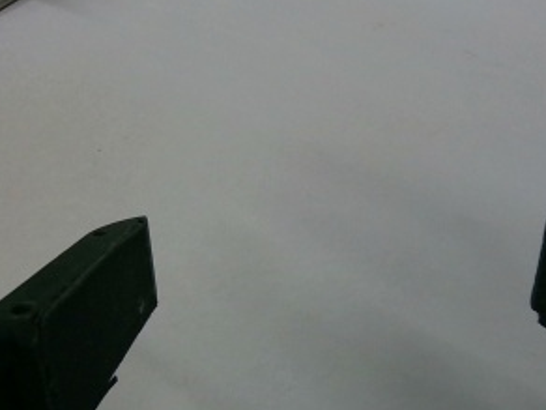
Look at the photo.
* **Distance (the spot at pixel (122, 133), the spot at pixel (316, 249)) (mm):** 112
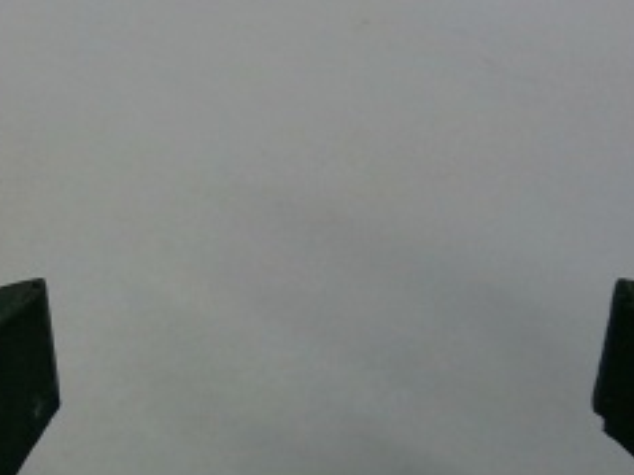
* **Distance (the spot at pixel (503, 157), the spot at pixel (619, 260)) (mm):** 51
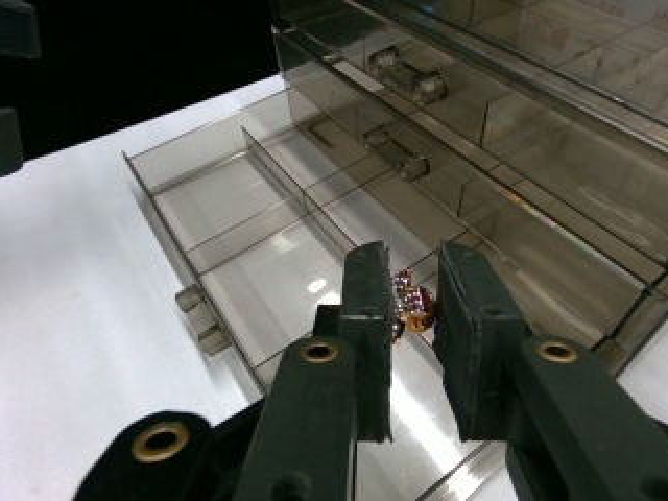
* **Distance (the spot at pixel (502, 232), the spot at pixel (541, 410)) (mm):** 116
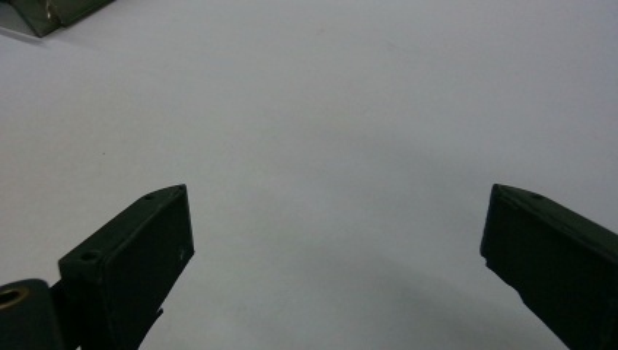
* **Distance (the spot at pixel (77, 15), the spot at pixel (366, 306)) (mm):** 348
